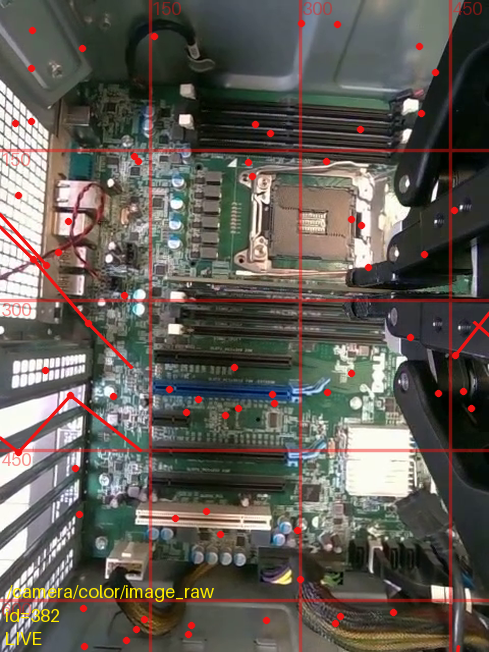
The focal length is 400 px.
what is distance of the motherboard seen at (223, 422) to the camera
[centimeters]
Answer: Roughly 26.9 centimetres.
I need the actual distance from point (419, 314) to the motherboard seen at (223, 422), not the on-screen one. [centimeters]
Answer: Roughly 19.4 centimetres.
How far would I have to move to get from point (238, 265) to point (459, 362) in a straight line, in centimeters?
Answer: Roughly 18.9 centimetres.
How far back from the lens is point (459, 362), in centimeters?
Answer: Roughly 9.9 centimetres.
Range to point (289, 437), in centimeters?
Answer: Roughly 26.9 centimetres.
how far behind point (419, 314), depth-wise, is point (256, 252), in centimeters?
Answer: Roughly 17.1 centimetres.
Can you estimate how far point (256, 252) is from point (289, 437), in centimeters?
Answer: Roughly 12.6 centimetres.
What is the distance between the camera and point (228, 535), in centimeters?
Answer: Roughly 26.5 centimetres.
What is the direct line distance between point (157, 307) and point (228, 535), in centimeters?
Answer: Roughly 15.9 centimetres.
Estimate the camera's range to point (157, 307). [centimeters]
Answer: Roughly 27.0 centimetres.
